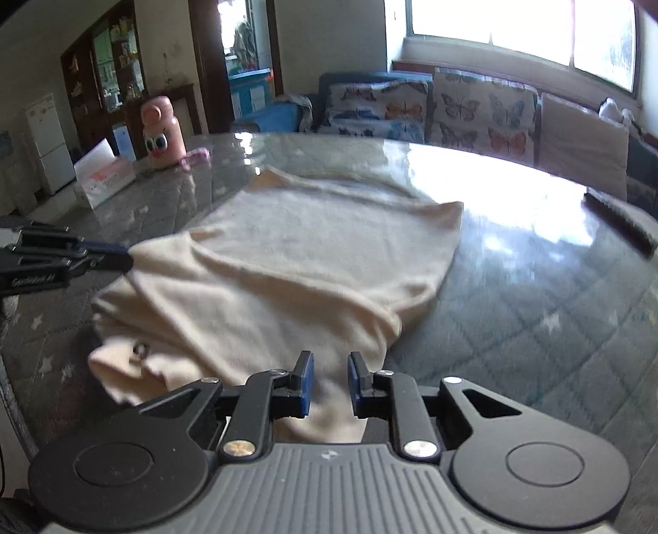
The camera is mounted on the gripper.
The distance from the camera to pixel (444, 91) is 145 centimetres.
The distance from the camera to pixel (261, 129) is 142 centimetres.
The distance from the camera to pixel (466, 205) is 37 centimetres.
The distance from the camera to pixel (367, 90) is 161 centimetres.
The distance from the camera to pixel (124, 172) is 51 centimetres.
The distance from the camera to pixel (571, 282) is 25 centimetres.
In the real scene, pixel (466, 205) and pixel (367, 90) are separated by 158 centimetres, point to point.
